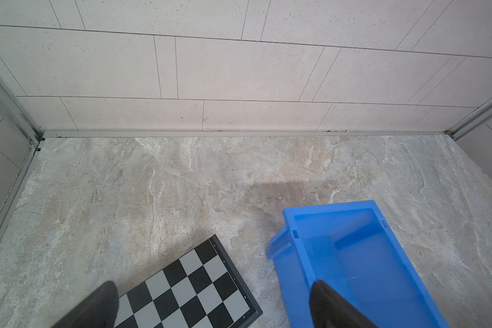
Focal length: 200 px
does the blue bin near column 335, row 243 fall within 50 centimetres of gripper tips
yes

does the black-and-white chessboard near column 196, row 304 fall within 9 centimetres of gripper tips
no

